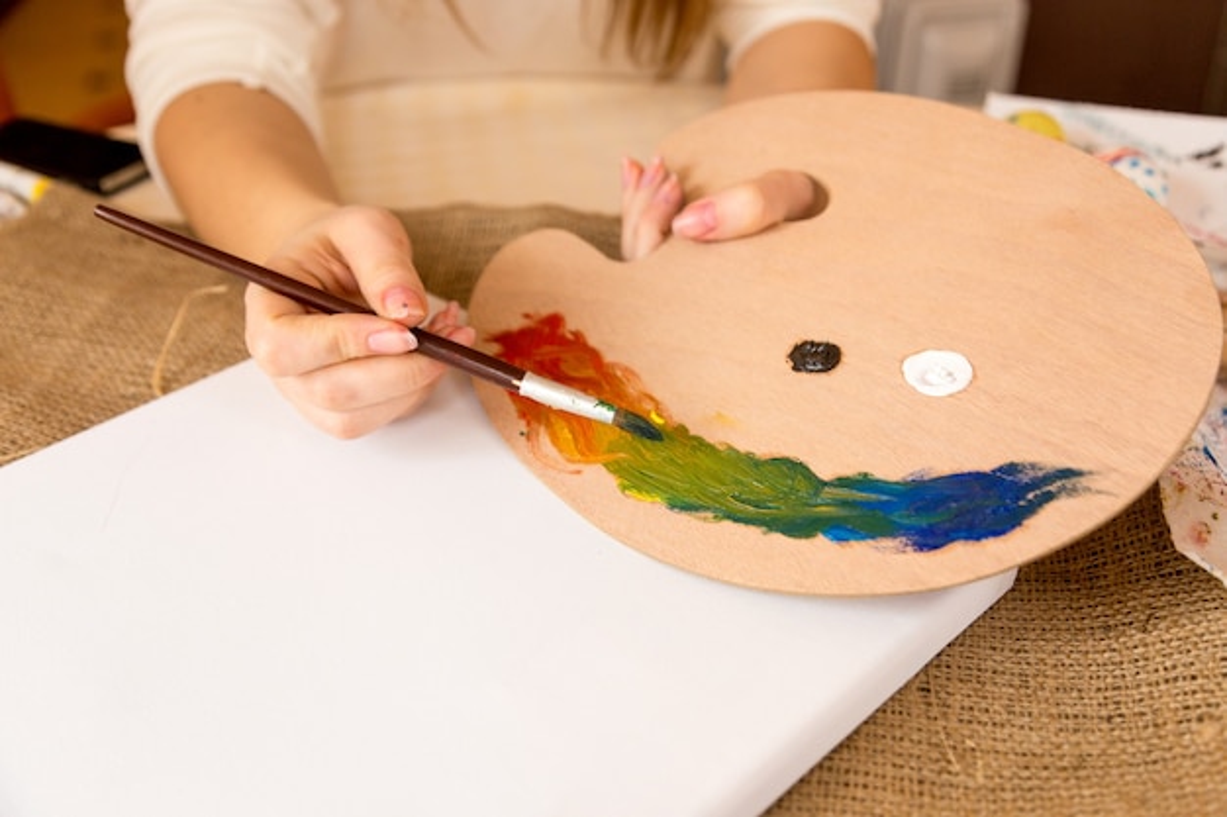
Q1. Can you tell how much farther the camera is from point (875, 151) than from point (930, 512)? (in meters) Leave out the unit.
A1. 0.136

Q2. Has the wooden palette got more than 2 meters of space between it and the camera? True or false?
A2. false

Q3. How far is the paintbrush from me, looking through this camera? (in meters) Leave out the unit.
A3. 0.744

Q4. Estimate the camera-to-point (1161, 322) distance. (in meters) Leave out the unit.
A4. 0.713

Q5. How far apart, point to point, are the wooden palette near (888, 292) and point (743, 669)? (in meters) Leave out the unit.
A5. 0.187

